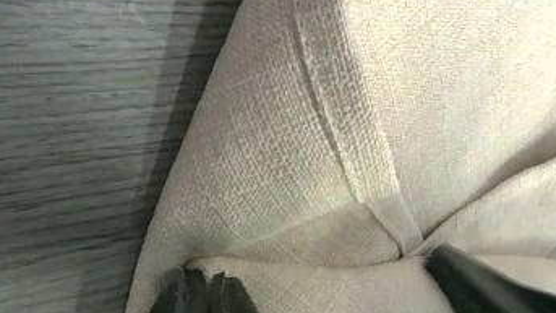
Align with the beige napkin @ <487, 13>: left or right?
right
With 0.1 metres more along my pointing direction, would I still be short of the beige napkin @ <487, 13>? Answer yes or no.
no
